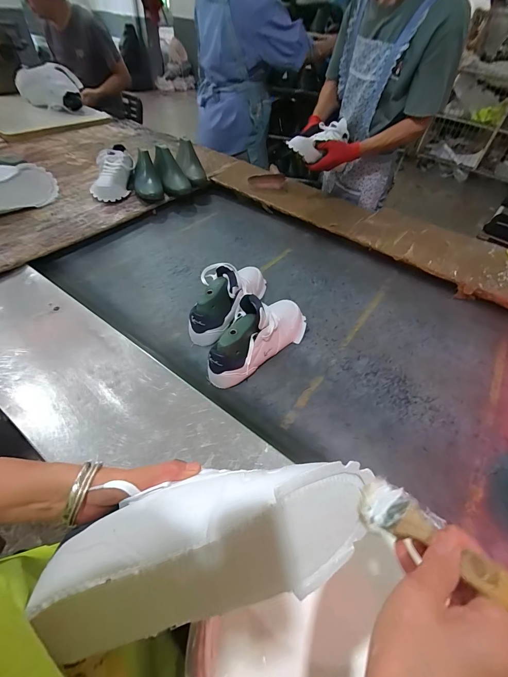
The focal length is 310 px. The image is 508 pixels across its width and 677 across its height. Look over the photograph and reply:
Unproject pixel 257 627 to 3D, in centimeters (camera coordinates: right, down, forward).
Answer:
(0.4, 31.5, 33.3)

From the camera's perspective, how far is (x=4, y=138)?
1258mm

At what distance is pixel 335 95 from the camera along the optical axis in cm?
109.5

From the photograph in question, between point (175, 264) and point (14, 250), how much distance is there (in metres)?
0.407

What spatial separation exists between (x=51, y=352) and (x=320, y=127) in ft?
3.445

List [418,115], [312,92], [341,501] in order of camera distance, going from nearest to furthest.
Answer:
[341,501] < [418,115] < [312,92]

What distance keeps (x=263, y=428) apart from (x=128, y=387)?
0.266 metres

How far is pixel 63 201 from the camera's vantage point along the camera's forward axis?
3.213ft

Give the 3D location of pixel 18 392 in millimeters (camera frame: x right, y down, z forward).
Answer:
(-421, 97, 546)

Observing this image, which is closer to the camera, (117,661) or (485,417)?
(117,661)

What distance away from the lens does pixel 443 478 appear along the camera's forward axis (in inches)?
21.16

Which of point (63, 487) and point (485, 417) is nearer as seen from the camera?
point (63, 487)

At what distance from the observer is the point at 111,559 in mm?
240

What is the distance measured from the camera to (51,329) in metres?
0.649

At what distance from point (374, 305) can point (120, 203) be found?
34.25 inches

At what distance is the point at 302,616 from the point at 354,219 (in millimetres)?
1055

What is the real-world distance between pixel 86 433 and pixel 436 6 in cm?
124.6

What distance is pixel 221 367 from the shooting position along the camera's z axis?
0.580m

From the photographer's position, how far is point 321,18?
56.89 inches

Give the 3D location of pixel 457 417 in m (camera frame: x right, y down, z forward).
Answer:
(0.414, 0.160, 0.623)

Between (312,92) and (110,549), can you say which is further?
(312,92)

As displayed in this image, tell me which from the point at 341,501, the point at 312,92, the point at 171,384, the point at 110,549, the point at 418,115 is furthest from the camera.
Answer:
the point at 312,92

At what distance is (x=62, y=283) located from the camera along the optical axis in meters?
0.793
